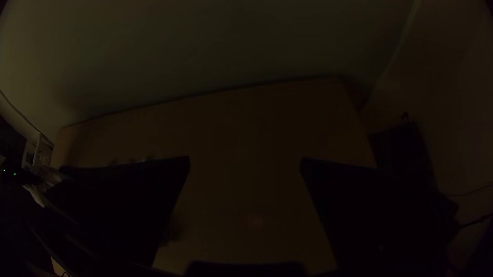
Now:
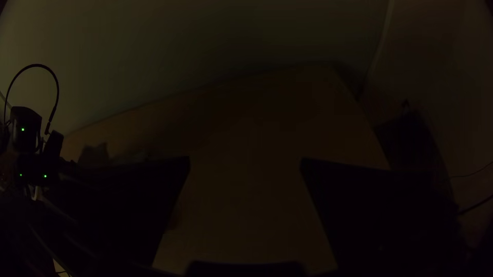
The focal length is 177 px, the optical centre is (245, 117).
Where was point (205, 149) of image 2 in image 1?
[207, 164]
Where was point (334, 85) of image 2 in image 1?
[342, 105]
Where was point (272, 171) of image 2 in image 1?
[274, 193]
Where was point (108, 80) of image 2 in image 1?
[105, 79]
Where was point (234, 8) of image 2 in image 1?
[248, 14]
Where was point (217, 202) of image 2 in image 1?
[219, 219]
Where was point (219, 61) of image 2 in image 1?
[225, 67]
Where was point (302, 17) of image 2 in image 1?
[319, 29]
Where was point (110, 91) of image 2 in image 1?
[107, 89]
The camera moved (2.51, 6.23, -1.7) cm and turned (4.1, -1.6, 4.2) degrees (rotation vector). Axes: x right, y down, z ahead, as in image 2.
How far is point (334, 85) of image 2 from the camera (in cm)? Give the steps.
In image 1: (342, 105)
Lens distortion: too large to triangulate
Depth ≈ 41.6 cm
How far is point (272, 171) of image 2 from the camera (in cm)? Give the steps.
In image 1: (274, 193)
Lens distortion: too large to triangulate
Depth ≈ 32.3 cm
